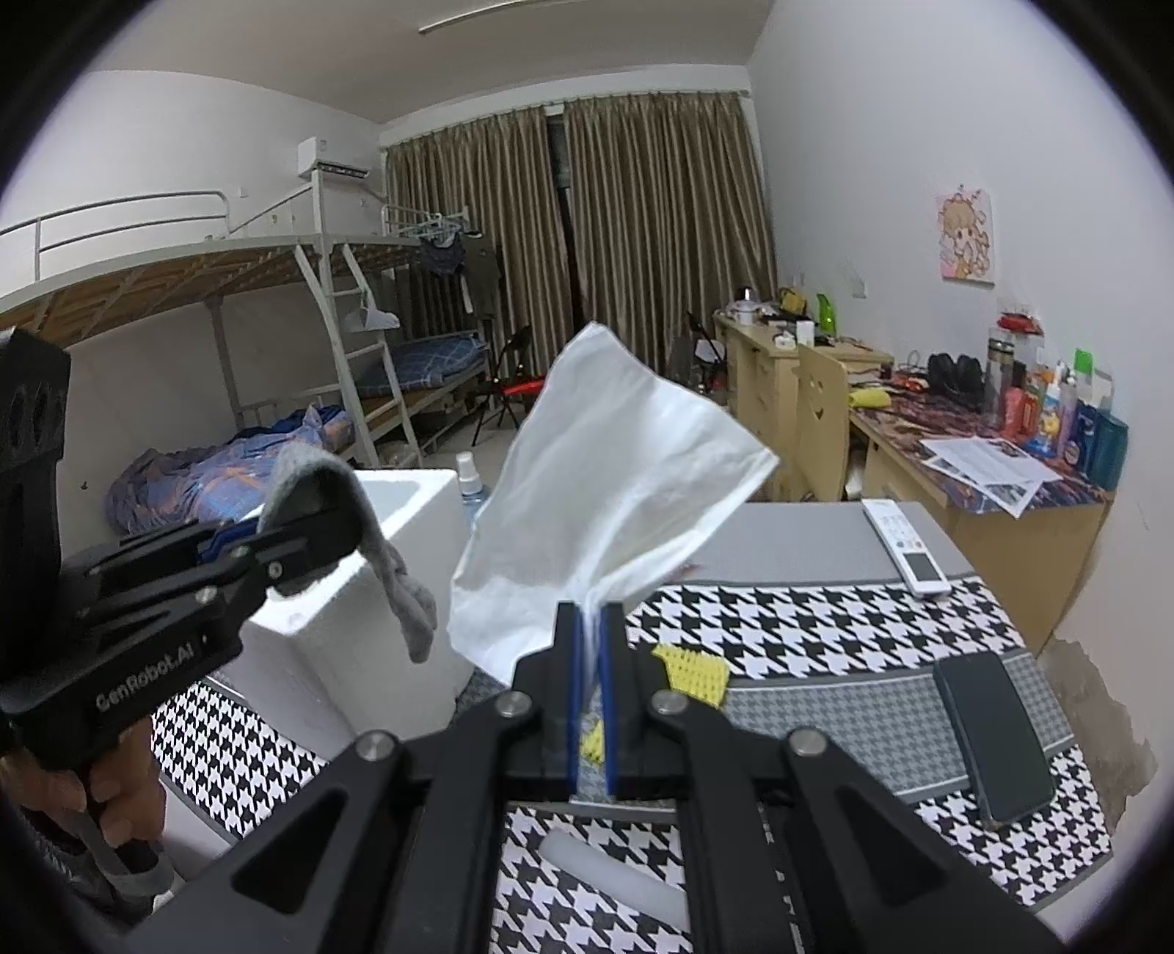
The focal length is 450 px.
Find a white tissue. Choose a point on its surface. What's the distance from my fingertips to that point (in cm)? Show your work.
Where the fingertips would meet: pixel (592, 623), depth ~ 12.9 cm
White tissue: pixel (617, 500), depth ~ 12.9 cm
Ahead = object depth - fingertip depth = 12.9 - 12.9 = 0.0 cm
Right of the fingertips ~ 0.7 cm
Down from the fingertips ~ -3.6 cm
Straight-line distance = sqrt(ahead**2 + right**2 + down**2) = sqrt(0.0**2 + 0.7**2 + (-3.6)**2) = 3.7 cm
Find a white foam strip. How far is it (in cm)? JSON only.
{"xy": [610, 874], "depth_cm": 18.5}
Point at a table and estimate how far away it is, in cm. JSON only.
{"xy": [808, 624], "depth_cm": 35.5}
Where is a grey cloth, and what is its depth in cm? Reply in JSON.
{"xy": [389, 558], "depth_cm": 16.8}
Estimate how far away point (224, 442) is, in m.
1.986
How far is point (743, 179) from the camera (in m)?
2.831
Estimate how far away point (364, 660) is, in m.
0.214
